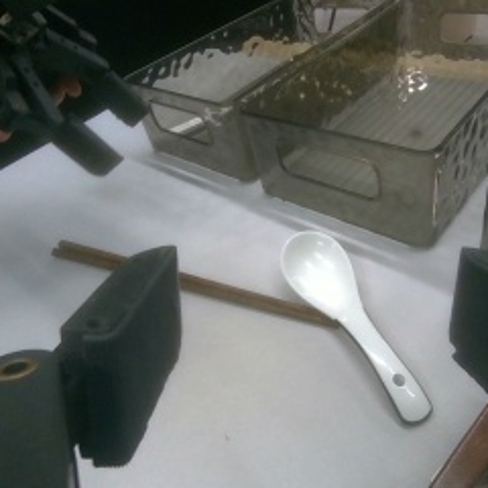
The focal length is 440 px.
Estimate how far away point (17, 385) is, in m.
0.061
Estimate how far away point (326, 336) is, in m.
0.259
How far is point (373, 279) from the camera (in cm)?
28.4
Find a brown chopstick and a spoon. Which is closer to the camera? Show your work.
Brown chopstick: at (72, 251), depth ≈ 36.0 cm
Spoon: at (316, 265), depth ≈ 28.6 cm
Comparison: 28.6 < 36.0
Closer to the camera: spoon
